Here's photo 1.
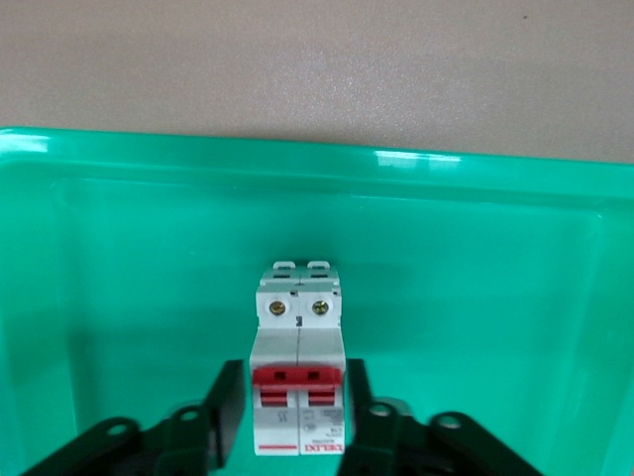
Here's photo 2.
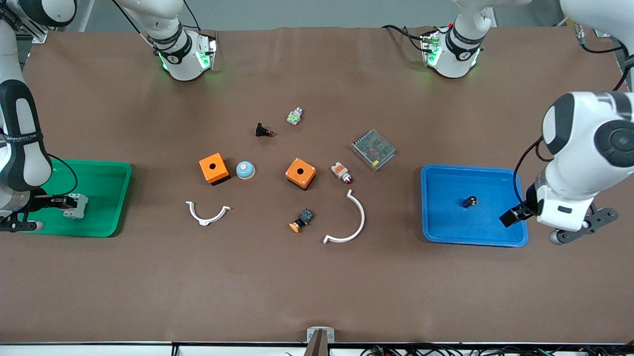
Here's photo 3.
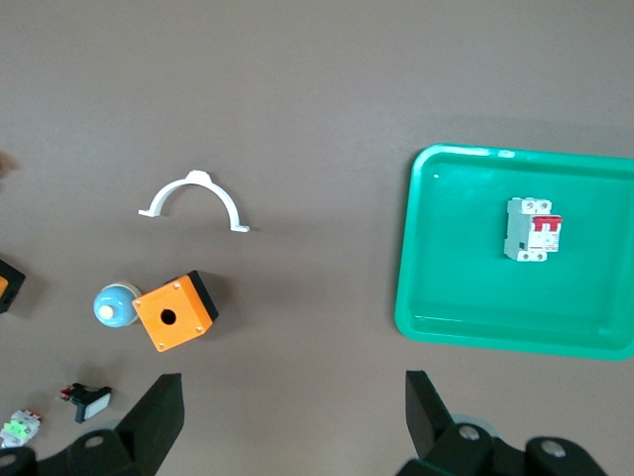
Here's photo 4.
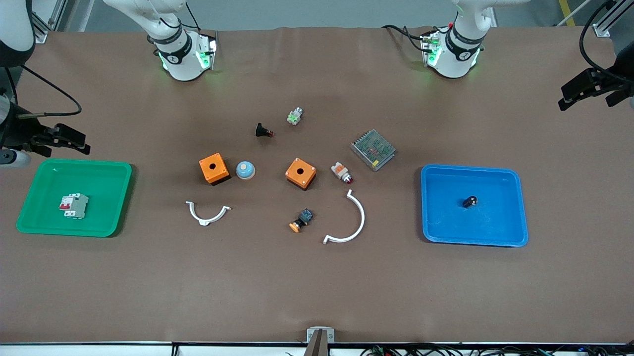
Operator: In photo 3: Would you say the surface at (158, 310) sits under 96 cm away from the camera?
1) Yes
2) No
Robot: 1
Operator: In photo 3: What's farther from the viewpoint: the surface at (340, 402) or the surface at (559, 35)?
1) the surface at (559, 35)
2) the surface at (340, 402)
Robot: 2
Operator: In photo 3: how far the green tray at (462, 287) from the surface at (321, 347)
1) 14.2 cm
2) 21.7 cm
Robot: 2
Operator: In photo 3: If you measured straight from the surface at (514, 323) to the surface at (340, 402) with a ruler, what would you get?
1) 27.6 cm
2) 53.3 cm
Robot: 1
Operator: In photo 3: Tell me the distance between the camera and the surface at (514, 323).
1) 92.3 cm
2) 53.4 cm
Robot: 2
